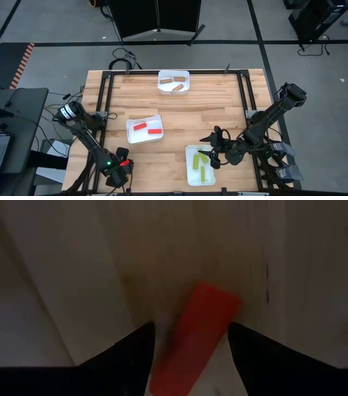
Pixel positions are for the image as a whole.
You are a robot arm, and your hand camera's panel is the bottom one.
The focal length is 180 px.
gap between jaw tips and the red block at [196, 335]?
It's 0.5cm.
